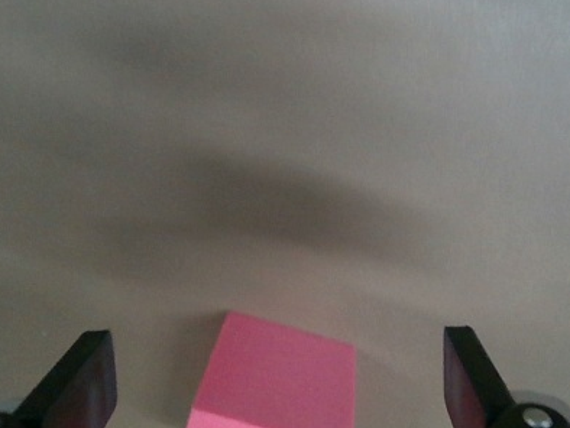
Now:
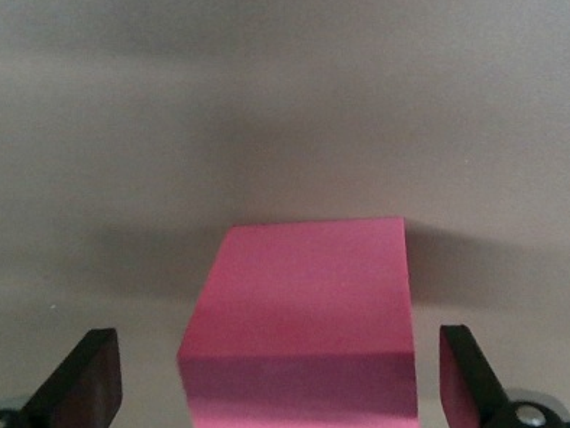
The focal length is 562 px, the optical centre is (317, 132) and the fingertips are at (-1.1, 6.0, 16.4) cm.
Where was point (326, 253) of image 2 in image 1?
[296, 357]
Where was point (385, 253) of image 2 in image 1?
[339, 371]
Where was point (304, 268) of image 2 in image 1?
[279, 364]
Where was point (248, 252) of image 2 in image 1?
[243, 337]
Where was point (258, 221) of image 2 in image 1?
[250, 314]
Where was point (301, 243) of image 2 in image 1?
[282, 343]
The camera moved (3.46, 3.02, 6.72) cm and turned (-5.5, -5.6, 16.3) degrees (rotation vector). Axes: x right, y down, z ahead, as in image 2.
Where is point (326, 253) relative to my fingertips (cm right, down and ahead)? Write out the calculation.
Match in image 1: (296, 357)
Lens distortion: small
With the camera's turn undone = (296, 357) rotated by (5.5, 5.6, -16.3) degrees = (405, 288)
Disparity in x = 405 − 326 = 79 px
Pixels from centre = 405 − 317 = 88 px
Depth = (focal length × move right − pixels from centre × move ahead) ÷ disparity = (562 × 3.46 − 88 × 6.72) ÷ 79 = (1944.52 − 591.36) ÷ 79 = 1353.16 ÷ 79 = 17.1 cm
Right of the camera = (x − centre x) × depth ÷ focal length = (326 − 317) × 17.1 ÷ 562 = 0.3 cm
Down from the camera = (y − centre y) × depth ÷ focal length = (253 − 132) × 17.1 ÷ 562 = 3.7 cm
Offset = (right, down, depth) − fingertips = (0.3, 3.7, 17.1) − (-1.1, 6.0, 16.4) = (1.4, -2.3, 0.7) cm
Is that point where the fingertips would close? no
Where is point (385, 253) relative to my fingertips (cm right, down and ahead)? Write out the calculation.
Match in image 1: (339, 371)
Lens distortion: small
With the camera's turn undone = (339, 371) rotated by (5.5, 5.6, -16.3) degrees = (450, 290)
Disparity in x = 450 − 385 = 65 px
Pixels from centre = 450 − 317 = 133 px
Depth = (focal length × move right − pixels from centre × move ahead) ÷ disparity = (562 × 3.46 − 133 × 6.72) ÷ 65 = (1944.52 − 893.76) ÷ 65 = 1050.76 ÷ 65 = 16.2 cm
Right of the camera = (x − centre x) × depth ÷ focal length = (385 − 317) × 16.2 ÷ 562 = 2.0 cm
Down from the camera = (y − centre y) × depth ÷ focal length = (253 − 132) × 16.2 ÷ 562 = 3.5 cm
Offset = (right, down, depth) − fingertips = (2.0, 3.5, 16.2) − (-1.1, 6.0, 16.4) = (3.1, -2.5, -0.2) cm
Is that point where the fingertips would close? no
